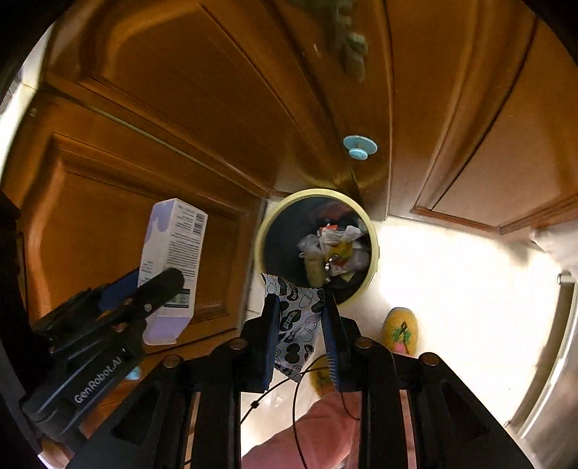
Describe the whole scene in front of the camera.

Two black gripper arms are working in a narrow space with wooden cabinets and a pale floor. One holds a pale box with a barcode, and another holds a black-and-white patterned item near a round bin with rubbish in it. Someone's legs and yellow footwear can be seen at the bottom.

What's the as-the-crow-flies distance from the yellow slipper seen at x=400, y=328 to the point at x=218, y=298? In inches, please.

Around 19.2 in, point to point.

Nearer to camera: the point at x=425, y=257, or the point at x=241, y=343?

The point at x=241, y=343 is the nearer one.

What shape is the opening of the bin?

Round.

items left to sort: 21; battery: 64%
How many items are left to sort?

21 items

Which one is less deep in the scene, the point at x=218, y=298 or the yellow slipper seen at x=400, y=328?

I'd say the yellow slipper seen at x=400, y=328.

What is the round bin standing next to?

The bin is standing on the floor next to the wooden cabinets.

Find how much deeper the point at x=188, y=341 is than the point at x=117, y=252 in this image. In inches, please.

Depth difference is 7.0 in.

